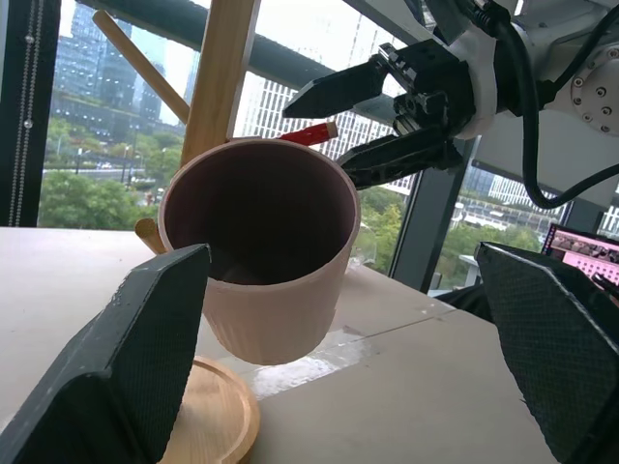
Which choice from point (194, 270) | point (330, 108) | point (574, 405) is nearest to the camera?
point (574, 405)

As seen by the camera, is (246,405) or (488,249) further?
(246,405)

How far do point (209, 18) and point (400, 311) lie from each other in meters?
0.507

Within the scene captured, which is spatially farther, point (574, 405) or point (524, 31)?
point (524, 31)

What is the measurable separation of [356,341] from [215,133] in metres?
0.324

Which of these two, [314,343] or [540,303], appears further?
[314,343]

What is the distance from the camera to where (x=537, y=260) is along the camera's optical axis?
0.255 ft

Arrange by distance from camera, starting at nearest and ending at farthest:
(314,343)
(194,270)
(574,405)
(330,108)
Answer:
(574,405), (194,270), (314,343), (330,108)

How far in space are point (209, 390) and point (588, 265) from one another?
1.052 m

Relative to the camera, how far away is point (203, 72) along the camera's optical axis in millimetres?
197

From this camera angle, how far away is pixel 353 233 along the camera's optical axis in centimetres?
14.0

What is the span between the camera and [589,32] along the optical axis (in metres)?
0.223

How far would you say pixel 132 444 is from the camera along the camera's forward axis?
0.200ft

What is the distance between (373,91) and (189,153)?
130 millimetres

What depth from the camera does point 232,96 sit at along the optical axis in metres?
0.198

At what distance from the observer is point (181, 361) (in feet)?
0.257

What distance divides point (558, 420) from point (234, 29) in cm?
20.5

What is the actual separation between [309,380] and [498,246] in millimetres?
286

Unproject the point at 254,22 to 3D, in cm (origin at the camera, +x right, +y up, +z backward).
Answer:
(-3.1, 11.3, -20.1)

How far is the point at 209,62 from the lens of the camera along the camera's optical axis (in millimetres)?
195

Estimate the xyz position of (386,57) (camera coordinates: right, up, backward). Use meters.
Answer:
(0.046, 0.109, -0.234)

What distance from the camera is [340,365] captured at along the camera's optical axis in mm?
387

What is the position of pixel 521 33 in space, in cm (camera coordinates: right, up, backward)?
(12.1, 11.7, -21.8)
